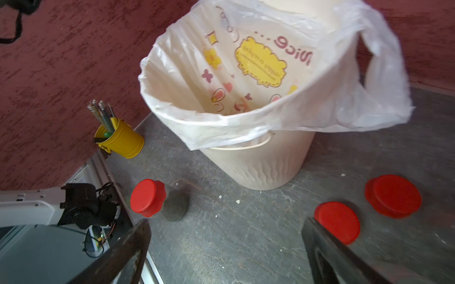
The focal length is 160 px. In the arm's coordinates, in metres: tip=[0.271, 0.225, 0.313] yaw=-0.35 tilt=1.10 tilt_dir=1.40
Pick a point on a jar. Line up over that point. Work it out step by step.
Jar: at (155, 200)
Spot straight below the gripper: (271, 249)
Offset right in the image ≈ -0.205 m
Offset up in the image ≈ 0.073 m
Image right, in the arm's axes = (cos(yaw), sin(yaw)) = (cos(-0.35), sin(-0.35)) = (0.939, -0.343)
Image up, in the arm's axes = (-sin(yaw), cos(yaw)) = (0.343, 0.939)
Move = offset right × image right + offset up × image up = -0.205 × (0.939, -0.343) + 0.073 × (0.343, 0.939) = (-0.167, 0.139) m
Goal = tip + move = (0.271, 0.225) + (-0.167, 0.139) = (0.104, 0.364) m
Length of the move = √((-0.167)² + 0.139²) = 0.217 m
Already lined up (within 0.02 m)? 0.217 ≥ 0.02, so no
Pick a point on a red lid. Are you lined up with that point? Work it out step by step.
Red lid: at (335, 216)
Spot straight below the gripper: (271, 249)
Offset right in the image ≈ 0.126 m
Offset up in the image ≈ 0.047 m
Image right, in the arm's axes = (cos(yaw), sin(yaw)) = (cos(-0.35), sin(-0.35)) = (0.939, -0.343)
Image up, in the arm's axes = (-sin(yaw), cos(yaw)) = (0.343, 0.939)
Move = offset right × image right + offset up × image up = 0.126 × (0.939, -0.343) + 0.047 × (0.343, 0.939) = (0.134, 0.001) m
Goal = tip + move = (0.271, 0.225) + (0.134, 0.001) = (0.405, 0.226) m
Length of the move = √(0.134² + 0.001²) = 0.134 m
Lined up (within 0.02 m)? 0.134 ≥ 0.02, so no
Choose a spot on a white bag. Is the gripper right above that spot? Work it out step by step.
White bag: at (248, 69)
Spot straight below the gripper: (271, 249)
Offset right in the image ≈ 0.015 m, after correcting for the viewing angle (in raw pixels, the point is left of the landing spot)
Offset up in the image ≈ 0.285 m
Image right, in the arm's axes = (cos(yaw), sin(yaw)) = (cos(-0.35), sin(-0.35)) = (0.939, -0.343)
Image up, in the arm's axes = (-sin(yaw), cos(yaw)) = (0.343, 0.939)
Move = offset right × image right + offset up × image up = 0.015 × (0.939, -0.343) + 0.285 × (0.343, 0.939) = (0.112, 0.262) m
Goal = tip + move = (0.271, 0.225) + (0.112, 0.262) = (0.383, 0.487) m
Length of the move = √(0.112² + 0.262²) = 0.285 m
Lined up (within 0.02 m)? 0.285 ≥ 0.02, so no
